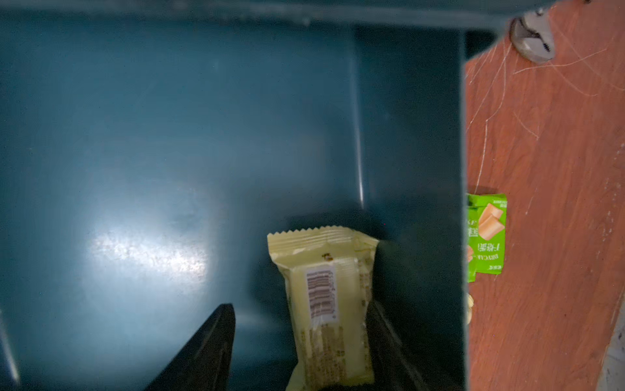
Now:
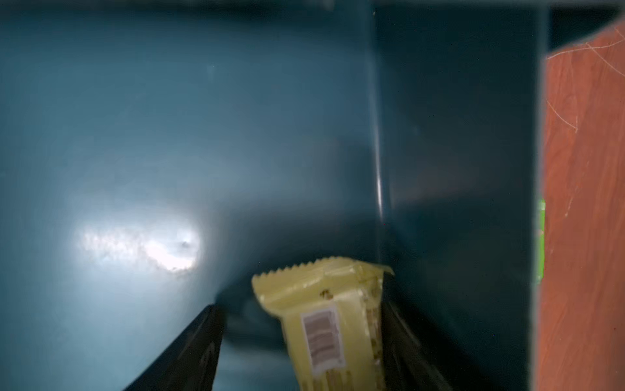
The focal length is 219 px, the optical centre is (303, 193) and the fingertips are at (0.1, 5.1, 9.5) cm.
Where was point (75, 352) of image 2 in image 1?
[89, 312]
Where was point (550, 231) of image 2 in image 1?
[512, 226]
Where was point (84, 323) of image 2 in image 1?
[98, 286]
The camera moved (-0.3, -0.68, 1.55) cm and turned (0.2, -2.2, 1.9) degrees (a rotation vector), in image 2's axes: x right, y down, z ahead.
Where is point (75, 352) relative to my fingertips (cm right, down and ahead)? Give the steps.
Same point in image 1: (89, 312)
Lens distortion: small
Without the rotation = (89, 312) rotated by (-0.2, 2.2, -1.9) degrees = (108, 315)
Shift in y = 315 - 352 = -37 px
Pixels from centre = 315 - 193 = 122 px
Depth = (focal length * move down - pixels from centre * move ahead) / shift = (219 * (-0.68) - 122 * 1.55) / (-37) = (-148.92 - 189.1) / (-37) = -338.02 / (-37) = 9.1 cm
Right of the camera: about -9.6 cm
Down from the camera: about 6.2 cm
From the fingertips = (right, down, depth) - fingertips = (-9.6, 6.2, 9.1) - (0.1, 5.1, 9.5) = (-9.7, 1.1, -0.4) cm
Would closing now pinch that exact spot? no
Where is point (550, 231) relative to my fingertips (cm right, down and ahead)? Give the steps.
Same point in image 1: (512, 226)
Lens distortion: small
Without the rotation = (512, 226) rotated by (-0.2, 2.2, -1.9) degrees = (530, 221)
Shift in x = 530 - 550 = -20 px
Pixels from centre = 530 - 303 = 227 px
Depth = (focal length * move right - pixels from centre * move ahead) / shift = (219 * (-0.3) - 227 * 1.55) / (-20) = (-65.7 - 351.85) / (-20) = -417.55 / (-20) = 20.9 cm
Right of the camera: about 23.7 cm
Down from the camera: about 3.4 cm
From the fingertips = (right, down, depth) - fingertips = (23.7, 3.4, 20.9) - (0.1, 5.1, 9.5) = (23.6, -1.7, 11.4) cm
Would closing now pinch that exact spot? no
